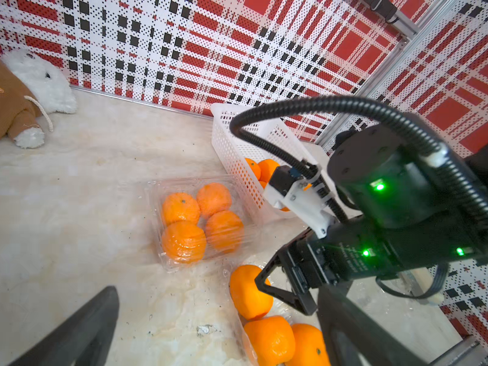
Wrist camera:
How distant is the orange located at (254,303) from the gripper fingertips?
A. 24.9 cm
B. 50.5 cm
A
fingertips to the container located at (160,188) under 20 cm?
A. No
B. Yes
A
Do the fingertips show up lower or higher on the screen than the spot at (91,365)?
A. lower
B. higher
B
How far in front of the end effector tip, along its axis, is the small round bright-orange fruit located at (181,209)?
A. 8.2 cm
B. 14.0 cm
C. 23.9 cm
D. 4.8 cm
C
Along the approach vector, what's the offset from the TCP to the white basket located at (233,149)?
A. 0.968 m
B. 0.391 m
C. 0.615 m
B
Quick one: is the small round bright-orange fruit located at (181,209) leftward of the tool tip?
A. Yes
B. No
A
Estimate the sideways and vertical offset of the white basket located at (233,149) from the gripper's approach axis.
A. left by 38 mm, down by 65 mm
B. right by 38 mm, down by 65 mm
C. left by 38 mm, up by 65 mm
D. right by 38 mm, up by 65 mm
B
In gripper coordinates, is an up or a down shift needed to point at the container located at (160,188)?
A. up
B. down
B
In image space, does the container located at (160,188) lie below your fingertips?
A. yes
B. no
B
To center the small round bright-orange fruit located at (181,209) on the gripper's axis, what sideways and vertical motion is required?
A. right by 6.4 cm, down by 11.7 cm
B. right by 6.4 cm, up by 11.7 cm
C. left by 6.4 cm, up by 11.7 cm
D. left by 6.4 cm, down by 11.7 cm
D
